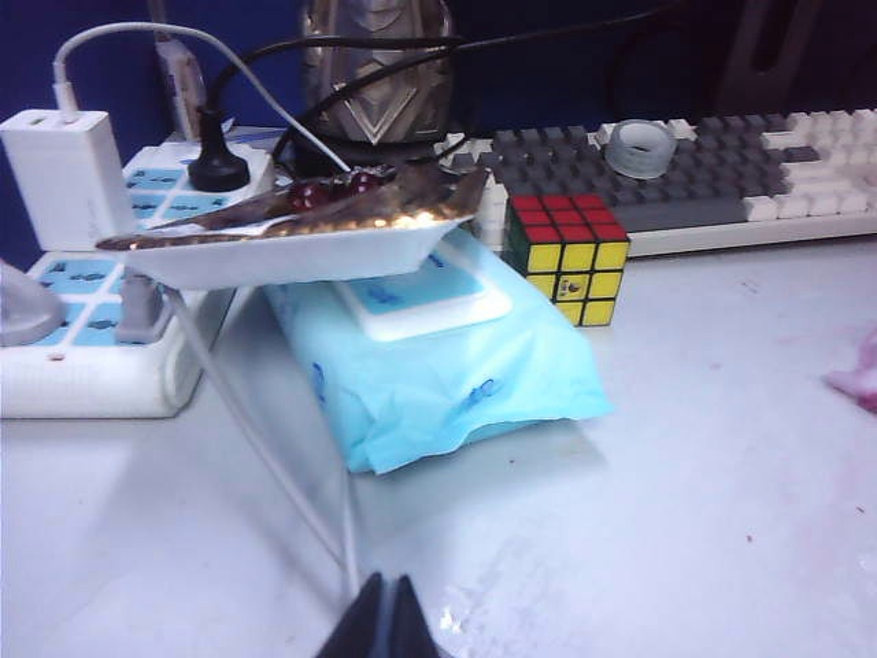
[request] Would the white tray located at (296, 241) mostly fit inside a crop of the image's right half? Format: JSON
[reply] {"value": "no"}
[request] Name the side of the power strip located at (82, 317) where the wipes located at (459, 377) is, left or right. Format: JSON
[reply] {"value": "right"}
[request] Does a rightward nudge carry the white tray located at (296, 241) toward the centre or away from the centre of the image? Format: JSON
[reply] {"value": "toward the centre"}
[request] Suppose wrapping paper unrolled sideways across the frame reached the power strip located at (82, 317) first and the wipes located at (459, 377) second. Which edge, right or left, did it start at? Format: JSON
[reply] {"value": "left"}
